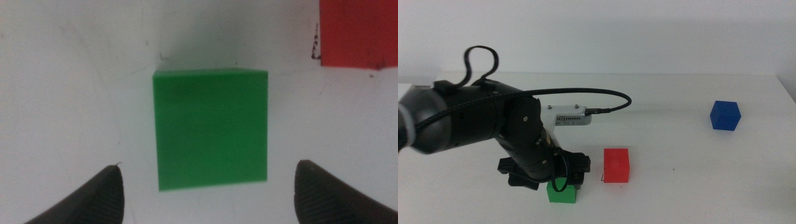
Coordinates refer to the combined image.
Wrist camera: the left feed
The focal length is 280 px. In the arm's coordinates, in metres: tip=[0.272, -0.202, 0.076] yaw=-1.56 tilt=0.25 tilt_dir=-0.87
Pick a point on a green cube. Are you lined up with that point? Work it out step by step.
Green cube: at (211, 127)
Going straight down, the gripper lands at: (200, 170)
Error right in the picture ≈ 0.006 m
Error up in the picture ≈ 0.021 m
Picture right, in the arm's axes = (cos(yaw), sin(yaw)) = (cos(-1.56), sin(-1.56)) = (0.011, -1.000)
Picture up, in the arm's axes = (-sin(yaw), cos(yaw)) = (1.000, 0.011)
Move = error right · picture right + error up · picture up = 0.006 · (0.011, -1.000) + 0.021 · (1.000, 0.011) = (0.021, -0.006) m
Goal = tip + move = (0.272, -0.202) + (0.021, -0.006) = (0.293, -0.208) m
Distance to move = √(0.021² + (-0.006)²) = 0.022 m
Lined up (within 0.02 m)? 0.022 ≥ 0.02, so no
